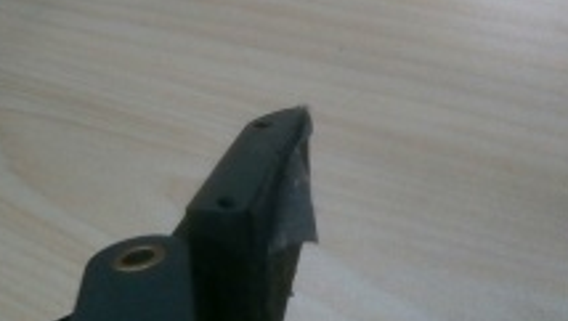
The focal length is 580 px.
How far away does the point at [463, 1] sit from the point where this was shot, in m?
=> 0.192
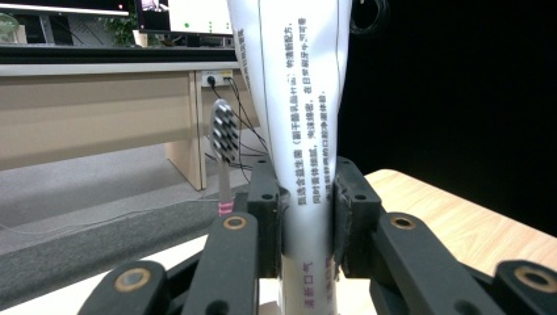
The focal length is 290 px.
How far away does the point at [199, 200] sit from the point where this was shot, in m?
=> 1.547
